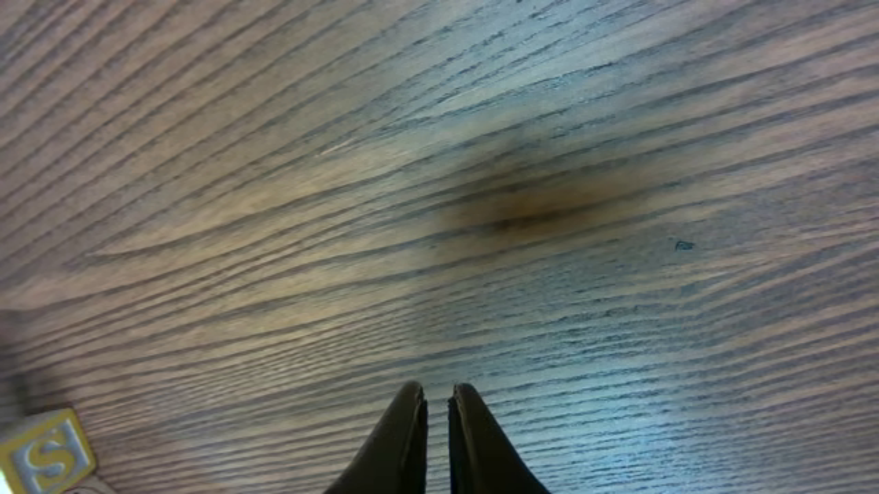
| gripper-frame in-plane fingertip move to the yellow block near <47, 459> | Left: 15.9 centimeters and down: 8.4 centimeters. |
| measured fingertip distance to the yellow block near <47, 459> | 18.9 centimeters. |
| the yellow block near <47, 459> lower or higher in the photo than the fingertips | Lower. |
